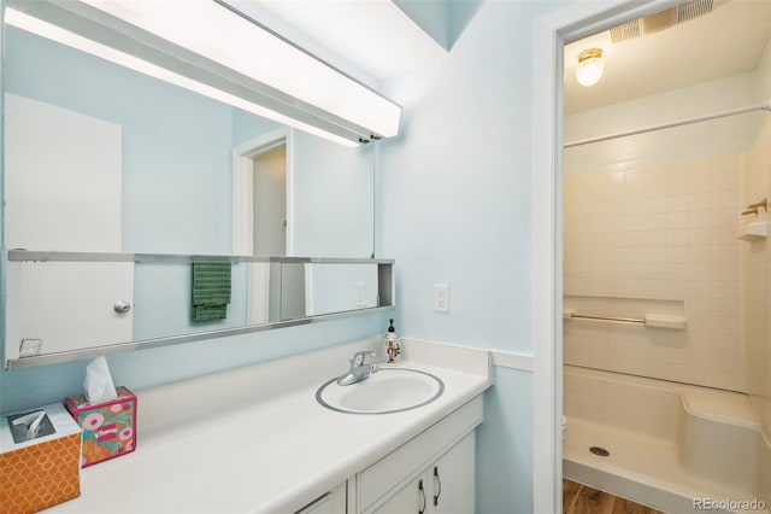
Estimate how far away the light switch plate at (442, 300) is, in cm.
146.8
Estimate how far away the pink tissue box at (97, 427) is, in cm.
75.9
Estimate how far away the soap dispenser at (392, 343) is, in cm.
152.3
